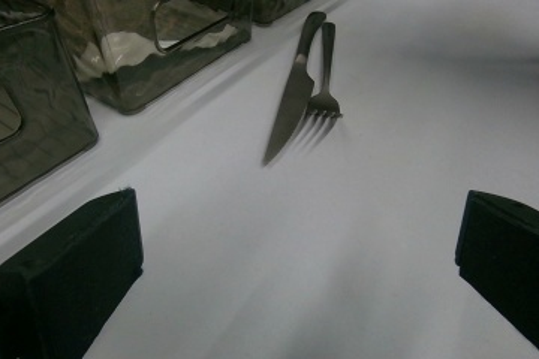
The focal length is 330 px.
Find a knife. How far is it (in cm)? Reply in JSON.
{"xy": [292, 97], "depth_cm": 24.2}
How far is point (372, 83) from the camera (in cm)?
27.2
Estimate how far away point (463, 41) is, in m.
0.336
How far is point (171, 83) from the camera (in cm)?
23.6
